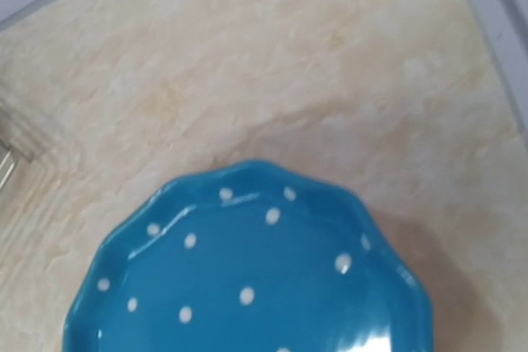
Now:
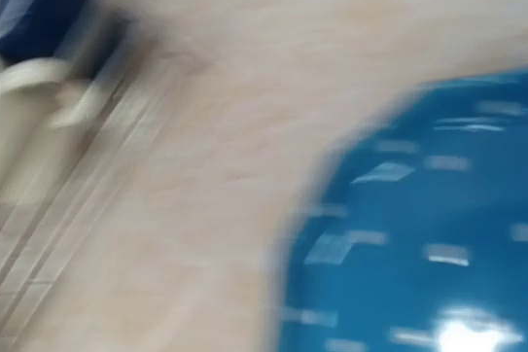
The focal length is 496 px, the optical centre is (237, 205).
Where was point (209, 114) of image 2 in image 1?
[35, 201]
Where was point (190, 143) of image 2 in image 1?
[20, 227]
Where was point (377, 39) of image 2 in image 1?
[159, 132]
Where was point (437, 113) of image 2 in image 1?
[172, 205]
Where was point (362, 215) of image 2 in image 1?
[125, 289]
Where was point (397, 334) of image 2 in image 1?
out of view
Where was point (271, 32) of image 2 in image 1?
[82, 127]
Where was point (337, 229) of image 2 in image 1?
[108, 302]
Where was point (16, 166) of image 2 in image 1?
out of view
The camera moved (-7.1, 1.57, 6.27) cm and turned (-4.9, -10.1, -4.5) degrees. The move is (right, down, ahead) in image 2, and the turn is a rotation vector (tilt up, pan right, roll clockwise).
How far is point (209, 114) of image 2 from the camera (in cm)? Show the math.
Same point in image 1: (35, 201)
Lens distortion: too large to triangulate
Depth ~ 33.6 cm
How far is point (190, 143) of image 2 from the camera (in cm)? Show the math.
Same point in image 1: (20, 227)
Lens distortion: too large to triangulate
Depth ~ 33.9 cm
